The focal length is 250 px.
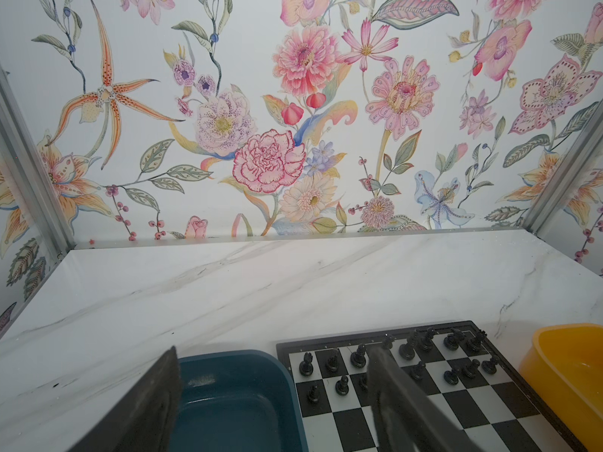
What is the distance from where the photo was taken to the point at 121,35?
1.209ft

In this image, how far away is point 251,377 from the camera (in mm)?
306

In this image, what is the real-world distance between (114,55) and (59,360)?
1.430ft

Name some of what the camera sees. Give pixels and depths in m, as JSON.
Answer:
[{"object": "teal oblong bin", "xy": [241, 394], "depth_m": 0.310}]

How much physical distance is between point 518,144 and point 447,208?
0.202m

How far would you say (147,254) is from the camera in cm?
49.1

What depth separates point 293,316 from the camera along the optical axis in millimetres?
423

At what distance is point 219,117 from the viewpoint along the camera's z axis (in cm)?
47.1

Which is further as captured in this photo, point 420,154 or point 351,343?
point 420,154

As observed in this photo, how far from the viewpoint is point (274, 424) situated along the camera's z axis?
29.3 centimetres

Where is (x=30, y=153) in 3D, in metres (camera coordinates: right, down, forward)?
(-0.484, -0.120, 0.399)

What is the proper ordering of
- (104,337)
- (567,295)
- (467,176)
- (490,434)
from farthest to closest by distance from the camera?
(467,176) → (567,295) → (104,337) → (490,434)

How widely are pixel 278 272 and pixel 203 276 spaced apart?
5.69 inches

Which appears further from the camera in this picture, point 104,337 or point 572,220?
point 572,220

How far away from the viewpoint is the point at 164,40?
15.32 inches

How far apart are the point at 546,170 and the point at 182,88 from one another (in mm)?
896

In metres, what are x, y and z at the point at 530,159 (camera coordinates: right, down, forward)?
(0.569, -0.156, 0.701)

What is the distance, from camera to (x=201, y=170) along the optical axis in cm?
51.0
